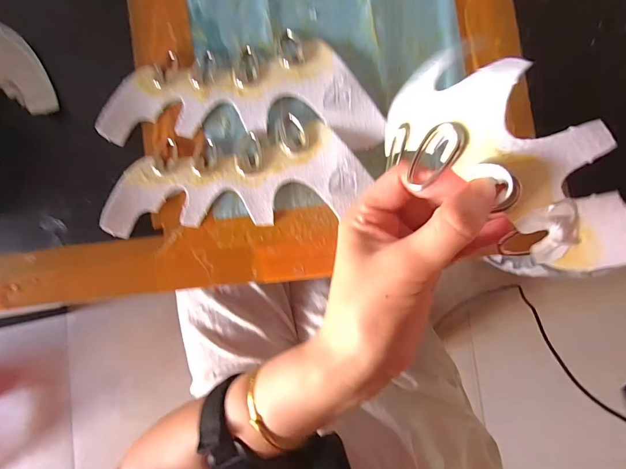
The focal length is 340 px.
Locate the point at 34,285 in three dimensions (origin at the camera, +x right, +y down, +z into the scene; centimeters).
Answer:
(-23.3, 4.2, 28.7)

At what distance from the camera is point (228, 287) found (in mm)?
422

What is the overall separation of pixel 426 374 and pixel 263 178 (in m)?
0.290

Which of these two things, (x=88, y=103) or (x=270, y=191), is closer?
(x=270, y=191)

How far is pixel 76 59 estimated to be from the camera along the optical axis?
1.003ft

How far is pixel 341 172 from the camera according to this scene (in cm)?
25.3

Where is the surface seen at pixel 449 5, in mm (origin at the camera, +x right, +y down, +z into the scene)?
(103, -173, 260)

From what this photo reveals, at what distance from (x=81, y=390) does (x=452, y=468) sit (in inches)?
42.65

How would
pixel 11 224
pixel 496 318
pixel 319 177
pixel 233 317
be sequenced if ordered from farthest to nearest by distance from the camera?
pixel 496 318 → pixel 233 317 → pixel 11 224 → pixel 319 177

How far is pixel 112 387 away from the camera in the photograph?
102.3 centimetres

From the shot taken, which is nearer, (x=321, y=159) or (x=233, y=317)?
(x=321, y=159)

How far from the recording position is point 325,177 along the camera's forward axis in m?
0.254

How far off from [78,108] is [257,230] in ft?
0.643

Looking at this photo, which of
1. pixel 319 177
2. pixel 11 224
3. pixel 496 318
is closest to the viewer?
pixel 319 177

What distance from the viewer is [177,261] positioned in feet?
0.887

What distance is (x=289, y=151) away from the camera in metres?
0.263

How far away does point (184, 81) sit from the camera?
27.6 cm

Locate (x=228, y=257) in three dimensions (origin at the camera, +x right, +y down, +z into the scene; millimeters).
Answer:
(-66, 18, 268)

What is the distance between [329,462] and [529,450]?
0.886m

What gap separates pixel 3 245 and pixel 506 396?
3.462 ft

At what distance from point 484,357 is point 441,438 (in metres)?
0.671

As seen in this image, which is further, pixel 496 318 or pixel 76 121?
pixel 496 318

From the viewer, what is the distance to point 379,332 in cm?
16.1
